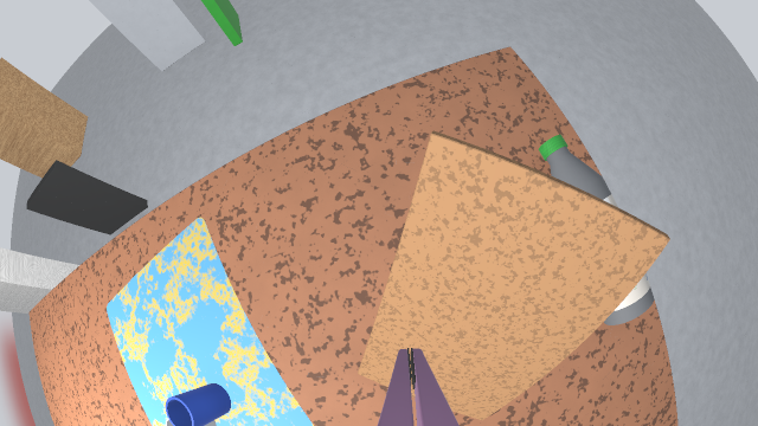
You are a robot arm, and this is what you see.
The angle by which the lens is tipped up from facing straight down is 16°.
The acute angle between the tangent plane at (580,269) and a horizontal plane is 46°.
